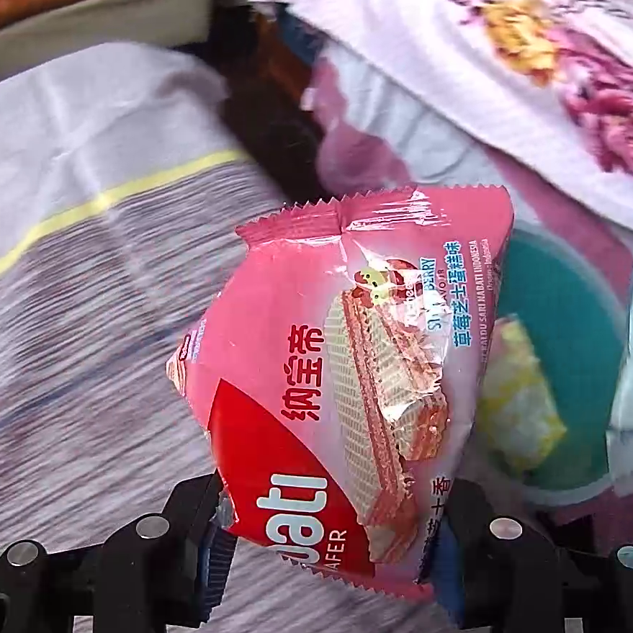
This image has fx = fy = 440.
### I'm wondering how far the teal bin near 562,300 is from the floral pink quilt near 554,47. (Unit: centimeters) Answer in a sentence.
The actual distance between the floral pink quilt near 554,47 and the teal bin near 562,300 is close to 25.3 centimeters.

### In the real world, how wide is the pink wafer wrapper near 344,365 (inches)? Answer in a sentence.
A gripper closing on the pink wafer wrapper near 344,365 needs an opening of about 2.5 inches.

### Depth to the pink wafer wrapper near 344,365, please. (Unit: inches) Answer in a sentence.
From the lens, the pink wafer wrapper near 344,365 is about 3.5 inches away.

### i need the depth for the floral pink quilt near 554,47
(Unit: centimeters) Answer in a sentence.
The floral pink quilt near 554,47 has a depth from the camera of 32.2 centimeters.

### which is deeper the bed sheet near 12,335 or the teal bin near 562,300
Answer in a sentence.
In this photo, of the bed sheet near 12,335 and the teal bin near 562,300, the more distant one is the teal bin.

